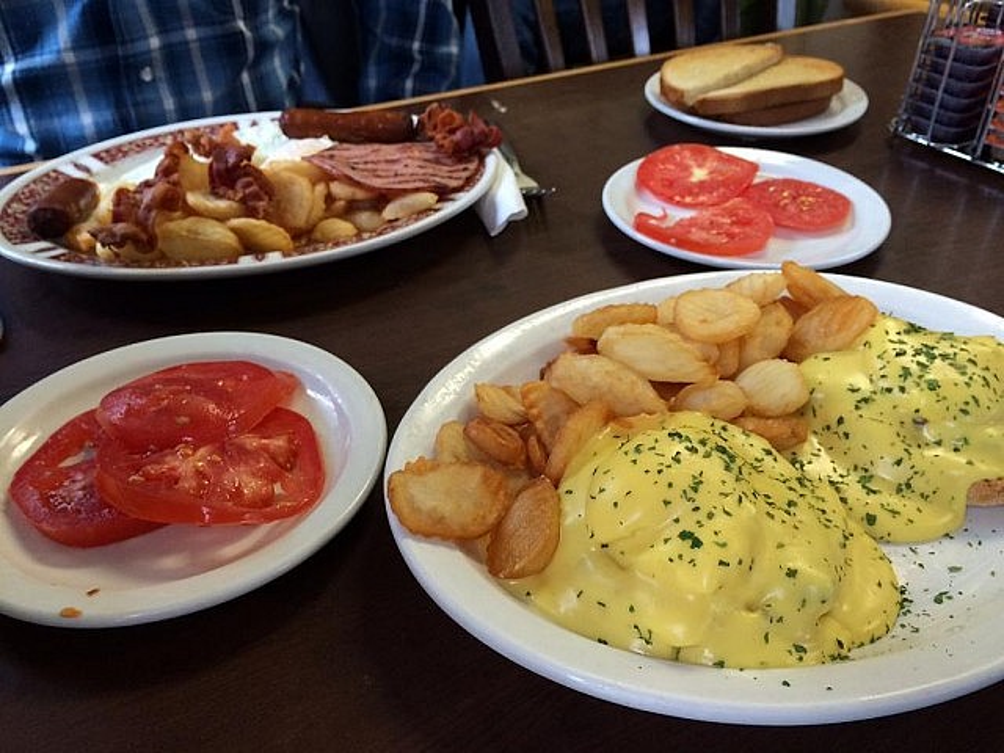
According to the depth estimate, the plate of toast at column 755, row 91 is 92 centimeters from the camera.
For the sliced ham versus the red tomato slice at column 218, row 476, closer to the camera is the red tomato slice.
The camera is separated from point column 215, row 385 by 62 centimeters.
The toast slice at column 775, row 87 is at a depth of 92 centimeters.
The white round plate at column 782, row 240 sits 79 centimeters from the camera.
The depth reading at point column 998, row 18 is 85 centimeters.
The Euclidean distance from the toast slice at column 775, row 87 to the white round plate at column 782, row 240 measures 18 centimeters.
